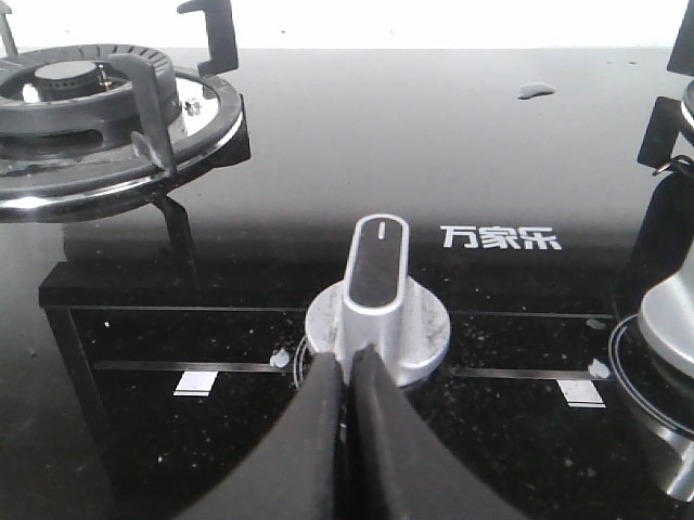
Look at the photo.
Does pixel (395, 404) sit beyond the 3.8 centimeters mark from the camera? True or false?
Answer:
True
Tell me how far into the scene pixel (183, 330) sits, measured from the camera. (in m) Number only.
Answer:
0.182
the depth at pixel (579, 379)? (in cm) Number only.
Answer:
16.1
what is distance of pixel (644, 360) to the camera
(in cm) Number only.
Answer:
16.6
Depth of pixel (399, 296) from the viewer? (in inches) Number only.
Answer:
5.2
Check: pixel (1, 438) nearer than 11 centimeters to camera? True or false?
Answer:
False
